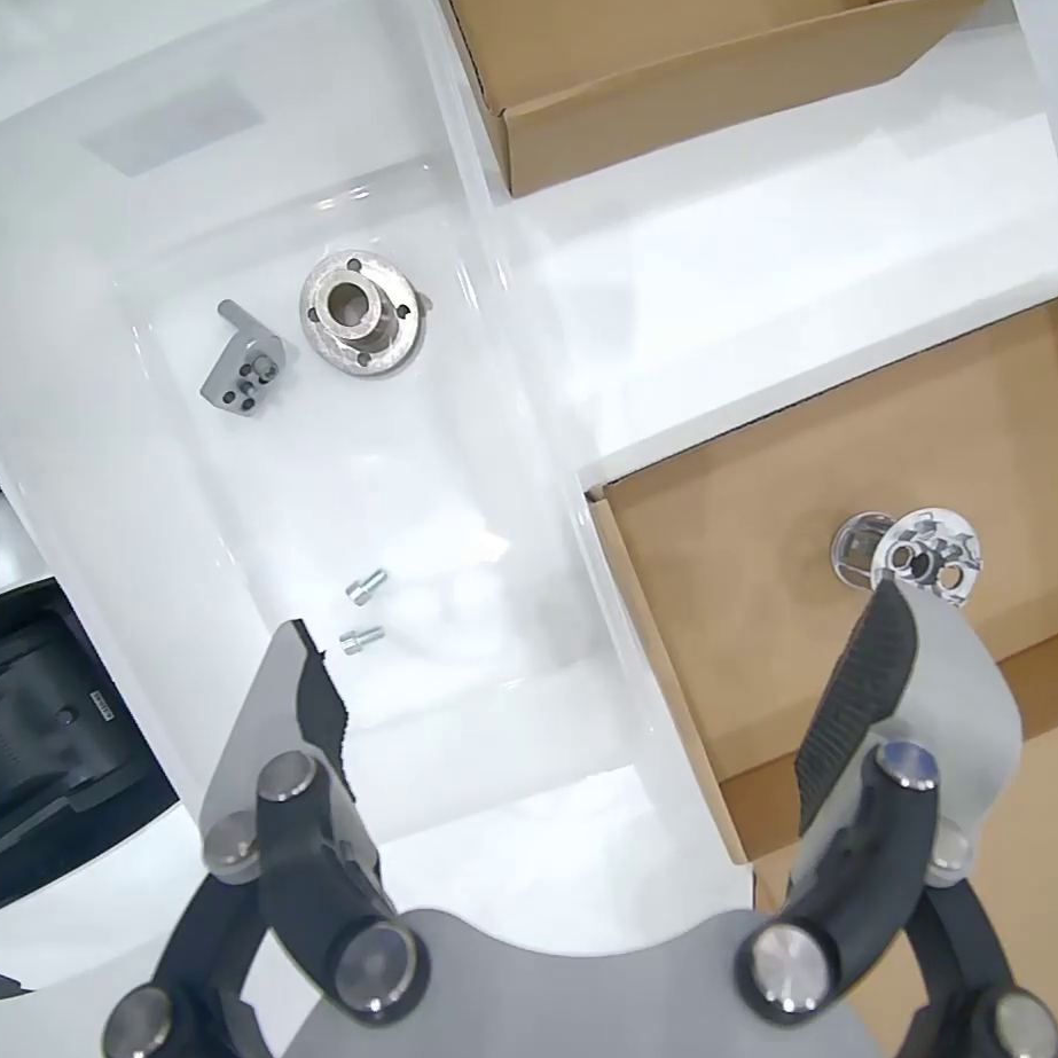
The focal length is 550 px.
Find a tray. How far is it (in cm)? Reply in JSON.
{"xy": [31, 305], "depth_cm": 25.4}
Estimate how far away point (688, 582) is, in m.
0.317
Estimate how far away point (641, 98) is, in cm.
20.4
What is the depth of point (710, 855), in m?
0.365
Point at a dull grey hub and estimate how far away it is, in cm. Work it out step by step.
Location: (362, 329)
Edge pixels: (311, 274), (413, 355)
Apparent span = sqrt((413 - 311)**2 + (355 - 274)**2) = 130 px
True span ~ 6.1 cm
Depth = focal length * true span / apparent span = 550 * 6.1 / 130 = 25.8 cm
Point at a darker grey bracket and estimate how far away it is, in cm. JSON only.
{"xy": [243, 378], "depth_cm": 26.0}
